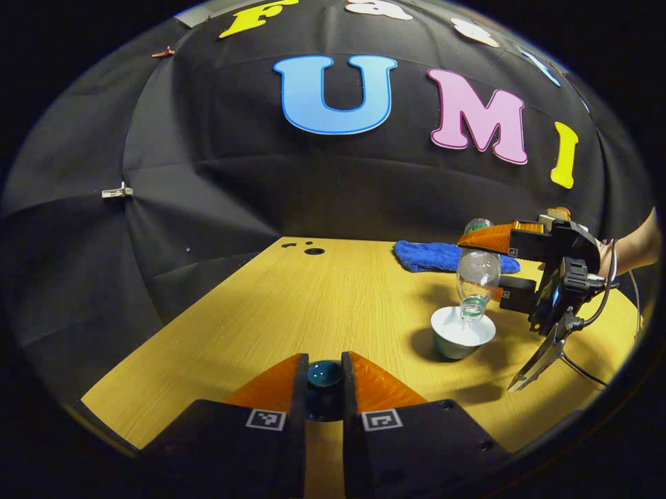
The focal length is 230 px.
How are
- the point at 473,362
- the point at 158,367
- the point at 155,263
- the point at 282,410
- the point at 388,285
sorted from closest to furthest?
the point at 282,410 < the point at 158,367 < the point at 473,362 < the point at 388,285 < the point at 155,263

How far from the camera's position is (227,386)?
0.161 meters

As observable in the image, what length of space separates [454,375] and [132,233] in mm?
784

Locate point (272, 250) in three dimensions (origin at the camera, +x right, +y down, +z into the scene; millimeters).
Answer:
(-172, 3, 612)

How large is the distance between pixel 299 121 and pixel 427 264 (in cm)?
50.7

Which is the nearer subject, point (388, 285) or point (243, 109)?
point (388, 285)

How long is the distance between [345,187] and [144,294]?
0.697 m

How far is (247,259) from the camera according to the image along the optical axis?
701 mm

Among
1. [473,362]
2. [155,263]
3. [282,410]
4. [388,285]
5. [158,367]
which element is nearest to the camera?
[282,410]

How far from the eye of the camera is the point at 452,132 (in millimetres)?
461

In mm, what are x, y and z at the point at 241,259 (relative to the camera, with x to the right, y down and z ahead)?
(-303, 37, 695)

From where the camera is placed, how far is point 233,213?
0.629 m

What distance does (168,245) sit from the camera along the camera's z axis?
0.539 m

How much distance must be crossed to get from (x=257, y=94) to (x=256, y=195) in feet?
1.160

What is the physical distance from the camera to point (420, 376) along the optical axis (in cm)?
18.8

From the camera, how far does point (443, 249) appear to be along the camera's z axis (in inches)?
21.52

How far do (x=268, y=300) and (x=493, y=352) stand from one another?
0.353 m

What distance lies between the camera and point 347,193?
1.958 feet

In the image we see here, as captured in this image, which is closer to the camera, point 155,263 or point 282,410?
point 282,410

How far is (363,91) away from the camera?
43.5cm

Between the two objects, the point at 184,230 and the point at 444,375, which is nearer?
the point at 444,375

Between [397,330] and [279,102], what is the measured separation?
2.118ft

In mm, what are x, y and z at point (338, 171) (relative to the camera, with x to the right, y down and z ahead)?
(16, -238, 564)
